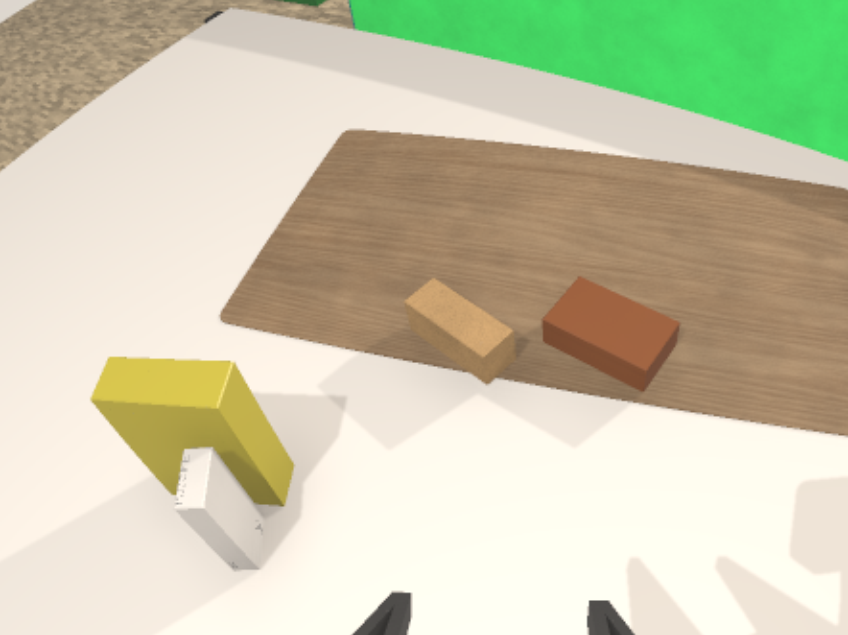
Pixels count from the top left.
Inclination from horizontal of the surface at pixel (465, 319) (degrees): 0
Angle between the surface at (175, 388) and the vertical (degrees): 90
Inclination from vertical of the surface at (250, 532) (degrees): 0
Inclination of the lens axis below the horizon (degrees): 48
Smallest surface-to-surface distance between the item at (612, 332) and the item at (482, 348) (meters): 0.022
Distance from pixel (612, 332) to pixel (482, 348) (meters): 0.080
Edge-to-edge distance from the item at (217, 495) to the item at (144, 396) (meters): 0.007
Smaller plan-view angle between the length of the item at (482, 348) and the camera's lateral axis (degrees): 47
